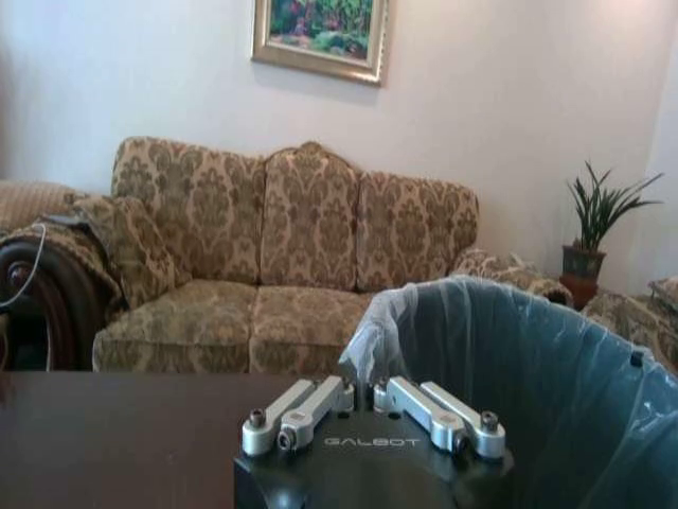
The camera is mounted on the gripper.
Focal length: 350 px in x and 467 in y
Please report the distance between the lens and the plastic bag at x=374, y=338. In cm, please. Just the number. 22.3
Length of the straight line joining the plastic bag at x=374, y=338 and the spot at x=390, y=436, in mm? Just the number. 76
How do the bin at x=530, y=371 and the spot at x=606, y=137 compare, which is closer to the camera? bin at x=530, y=371
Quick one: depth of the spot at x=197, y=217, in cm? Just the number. 181.0
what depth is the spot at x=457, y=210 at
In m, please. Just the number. 2.109
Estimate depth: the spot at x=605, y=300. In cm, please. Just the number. 143.6
